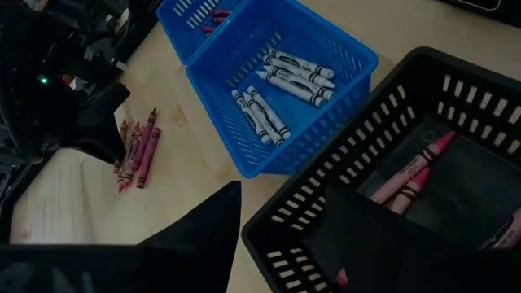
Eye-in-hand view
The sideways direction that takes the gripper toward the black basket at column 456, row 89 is right.
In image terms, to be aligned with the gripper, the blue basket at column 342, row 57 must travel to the left.
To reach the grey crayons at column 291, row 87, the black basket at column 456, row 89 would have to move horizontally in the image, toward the left.
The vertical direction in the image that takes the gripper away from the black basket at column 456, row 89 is down.
